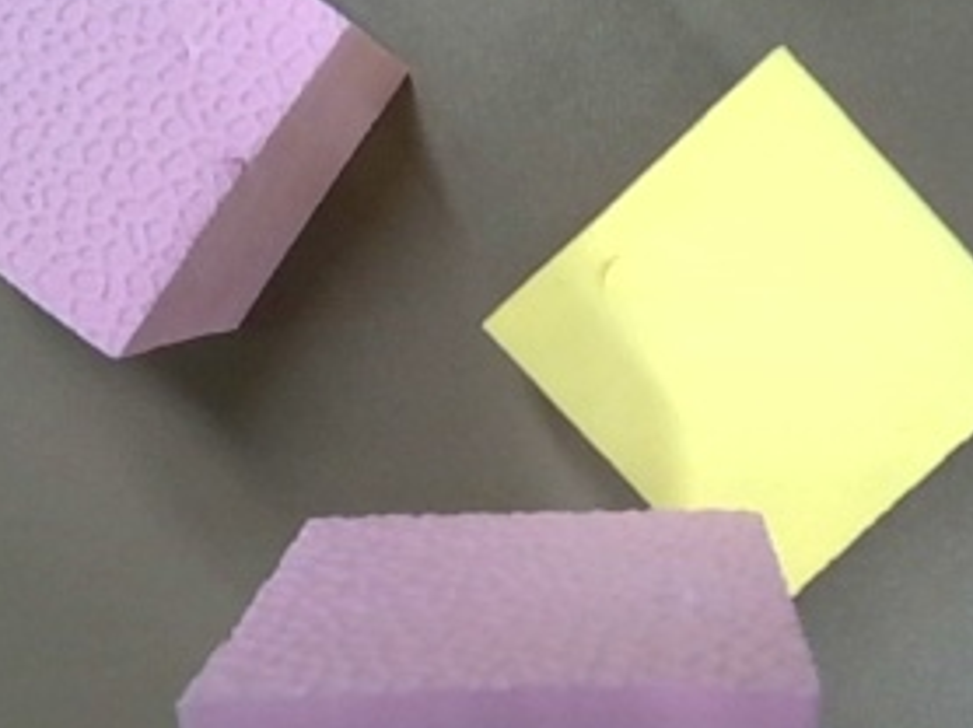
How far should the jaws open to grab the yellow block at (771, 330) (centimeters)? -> I'd estimate 5.9 centimeters.
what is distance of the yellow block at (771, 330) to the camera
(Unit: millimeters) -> The yellow block at (771, 330) sits about 200 millimeters away.
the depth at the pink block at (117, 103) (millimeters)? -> 195 millimeters or so.
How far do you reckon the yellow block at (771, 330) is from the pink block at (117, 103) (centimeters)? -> Close to 10.0 centimeters.
